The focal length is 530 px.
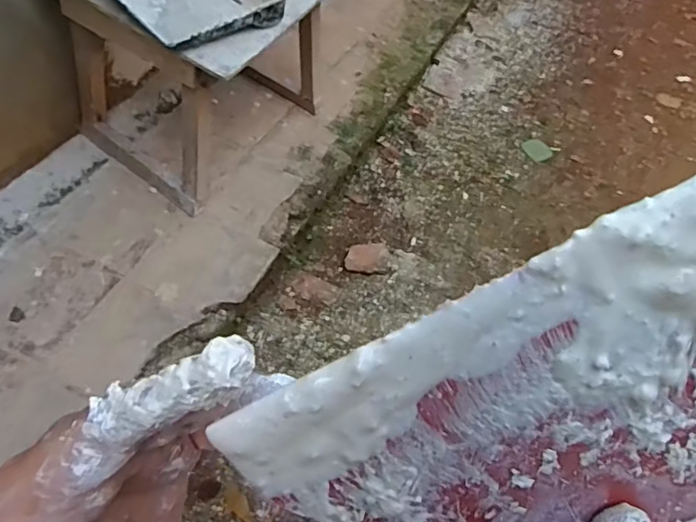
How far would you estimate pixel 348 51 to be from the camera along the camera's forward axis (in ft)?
7.548

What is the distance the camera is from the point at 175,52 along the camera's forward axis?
1.257m

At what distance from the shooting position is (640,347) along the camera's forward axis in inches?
4.38

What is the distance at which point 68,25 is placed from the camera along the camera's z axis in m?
1.461

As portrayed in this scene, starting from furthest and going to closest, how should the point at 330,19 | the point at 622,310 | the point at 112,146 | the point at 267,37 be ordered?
1. the point at 330,19
2. the point at 112,146
3. the point at 267,37
4. the point at 622,310

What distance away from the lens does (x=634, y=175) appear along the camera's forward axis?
2367 mm

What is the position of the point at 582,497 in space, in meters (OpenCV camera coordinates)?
(0.061, 0.061, 0.129)

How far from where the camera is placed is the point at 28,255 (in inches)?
58.38

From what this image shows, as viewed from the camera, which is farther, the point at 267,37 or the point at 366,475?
the point at 267,37

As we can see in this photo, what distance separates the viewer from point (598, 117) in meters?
2.552

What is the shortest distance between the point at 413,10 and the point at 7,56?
6.156ft

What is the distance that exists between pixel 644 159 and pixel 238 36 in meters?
2.013

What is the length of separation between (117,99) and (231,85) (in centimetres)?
38.5

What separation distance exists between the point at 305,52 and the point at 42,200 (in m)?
0.914

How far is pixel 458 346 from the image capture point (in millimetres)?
108

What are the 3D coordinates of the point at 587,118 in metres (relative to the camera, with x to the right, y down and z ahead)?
(1.186, -0.699, 2.535)

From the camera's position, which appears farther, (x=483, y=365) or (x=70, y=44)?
(x=70, y=44)

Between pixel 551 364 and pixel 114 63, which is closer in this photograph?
pixel 551 364

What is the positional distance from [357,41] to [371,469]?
2.456m

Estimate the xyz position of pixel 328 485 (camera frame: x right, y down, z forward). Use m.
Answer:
(-0.004, 0.052, 0.120)

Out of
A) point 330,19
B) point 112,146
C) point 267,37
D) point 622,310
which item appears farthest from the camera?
point 330,19

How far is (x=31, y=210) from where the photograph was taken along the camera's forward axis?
1.526 meters

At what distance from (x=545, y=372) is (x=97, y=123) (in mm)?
1835
